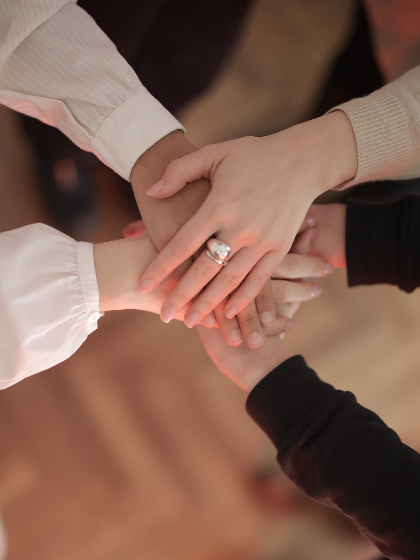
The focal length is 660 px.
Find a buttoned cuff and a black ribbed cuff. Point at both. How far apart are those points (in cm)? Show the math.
Buttoned cuff: at (133, 131), depth: about 52.4 cm
Black ribbed cuff: at (287, 398), depth: about 50.7 cm
Gap across the image: about 24.2 cm
Depth gap = 52.4 - 50.7 = 1.7 cm
Distance = sqrt(gap across the image^2 + depth gap^2) = sqrt(24.2^2 + 1.7^2) = 24.3 cm
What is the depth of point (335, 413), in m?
0.489
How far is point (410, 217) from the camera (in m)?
0.570
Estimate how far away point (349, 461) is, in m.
0.466
